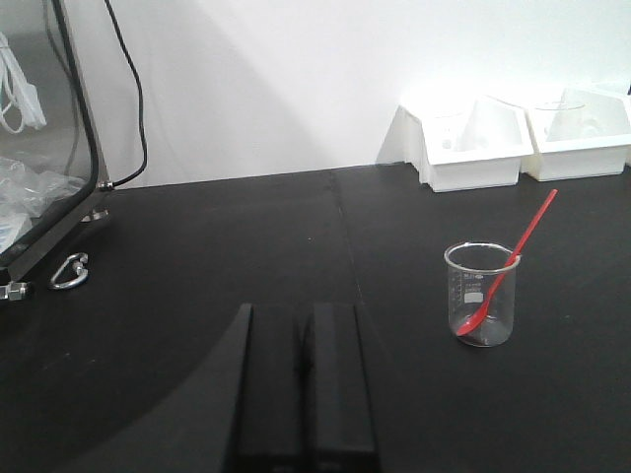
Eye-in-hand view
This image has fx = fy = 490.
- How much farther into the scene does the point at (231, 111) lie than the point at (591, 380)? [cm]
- 56.5 centimeters
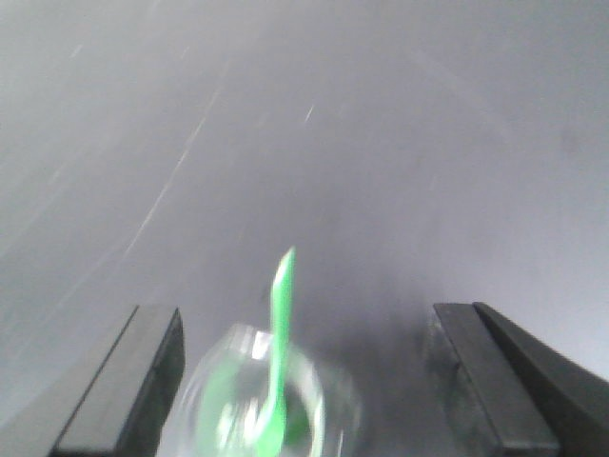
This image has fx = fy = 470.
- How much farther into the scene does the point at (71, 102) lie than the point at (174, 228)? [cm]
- 6.7 centimeters
